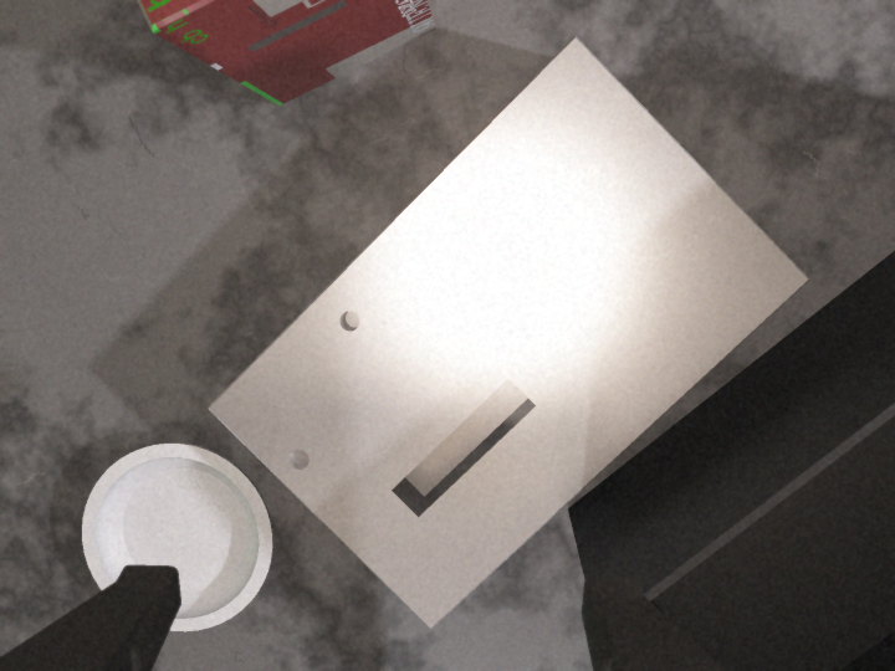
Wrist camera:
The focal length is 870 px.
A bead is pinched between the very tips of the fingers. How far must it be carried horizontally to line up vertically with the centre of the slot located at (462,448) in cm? 1.2
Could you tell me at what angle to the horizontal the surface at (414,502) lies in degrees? 90
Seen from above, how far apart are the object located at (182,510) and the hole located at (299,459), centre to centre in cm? 5.3
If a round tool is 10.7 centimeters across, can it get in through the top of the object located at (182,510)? nope
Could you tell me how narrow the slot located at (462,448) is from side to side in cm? 1.0
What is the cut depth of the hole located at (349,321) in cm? 0.9
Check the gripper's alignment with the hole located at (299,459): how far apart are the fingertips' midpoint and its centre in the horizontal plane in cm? 3.4
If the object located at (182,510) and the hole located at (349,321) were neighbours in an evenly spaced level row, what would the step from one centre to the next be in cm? 9.0
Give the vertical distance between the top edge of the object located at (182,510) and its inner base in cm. 0.7
